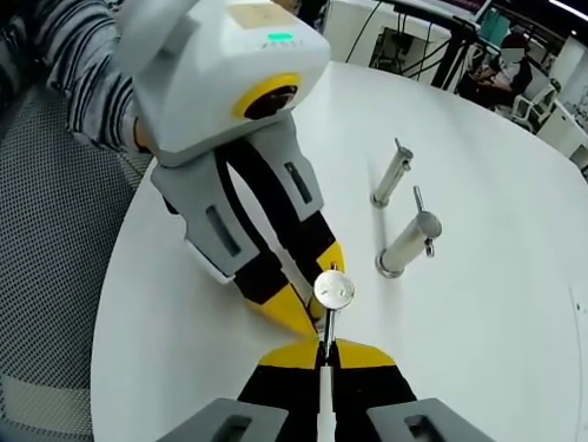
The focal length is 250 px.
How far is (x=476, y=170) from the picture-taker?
0.915 feet

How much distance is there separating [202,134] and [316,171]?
0.17 metres

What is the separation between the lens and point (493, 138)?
0.34m

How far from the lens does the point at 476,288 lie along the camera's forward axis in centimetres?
18.4

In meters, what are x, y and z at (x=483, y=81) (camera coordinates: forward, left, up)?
(1.419, -1.577, 1.223)

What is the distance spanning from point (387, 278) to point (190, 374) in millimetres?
165

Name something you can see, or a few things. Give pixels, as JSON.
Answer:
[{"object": "thin cotter pin", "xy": [326, 335]}]

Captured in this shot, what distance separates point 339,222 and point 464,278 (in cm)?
13.2

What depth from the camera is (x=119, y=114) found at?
102mm

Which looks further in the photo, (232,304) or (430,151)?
(430,151)

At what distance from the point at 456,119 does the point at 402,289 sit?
0.36 metres

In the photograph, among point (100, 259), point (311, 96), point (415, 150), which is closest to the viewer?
point (100, 259)

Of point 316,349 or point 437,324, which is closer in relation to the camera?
point 316,349

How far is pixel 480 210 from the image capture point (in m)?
0.24

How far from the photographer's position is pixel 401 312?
6.71 inches

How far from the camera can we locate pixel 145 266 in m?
0.17

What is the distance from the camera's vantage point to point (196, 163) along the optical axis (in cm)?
11.0

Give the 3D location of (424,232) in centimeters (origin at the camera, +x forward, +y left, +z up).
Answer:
(13.5, -7.8, -0.7)
